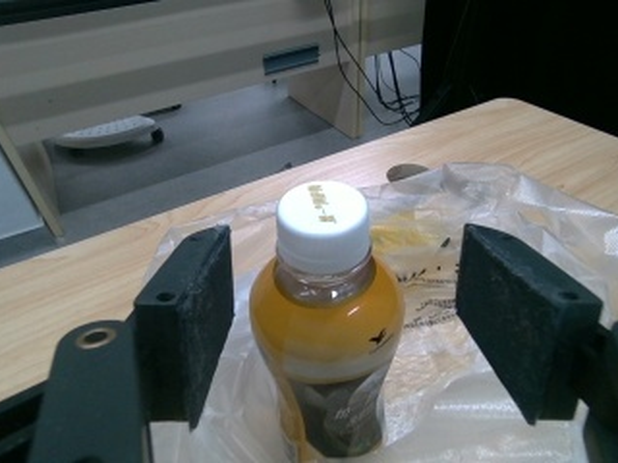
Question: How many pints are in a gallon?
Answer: 8 pints

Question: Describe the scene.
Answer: A bottle of orange-brown drink with a white cap stands on a crumpled clear plastic bag on a light wooden table. Two dark gripper fingers are on either side of it. Behind the table are another desk, some black cables and a grey floor.

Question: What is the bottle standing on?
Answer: The bottle is standing on a clear plastic bag on the table.

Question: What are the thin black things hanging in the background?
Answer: Cables

Question: What's the distance to the point at column 107, row 199 from the camera position? Don't use digits.
Answer: one hundred forty-nine centimetres

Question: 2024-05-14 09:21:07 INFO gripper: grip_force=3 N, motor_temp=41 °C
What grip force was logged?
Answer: 3 N

